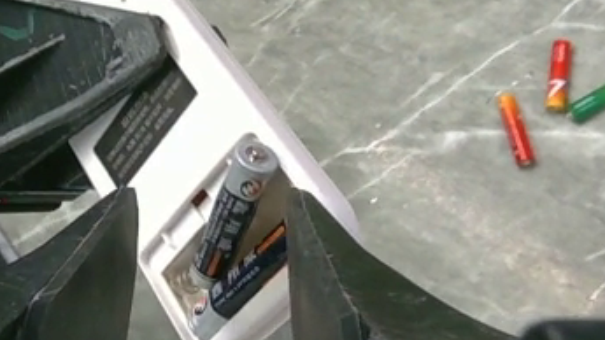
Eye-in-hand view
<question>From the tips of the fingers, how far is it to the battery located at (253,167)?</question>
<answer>0.013 m</answer>
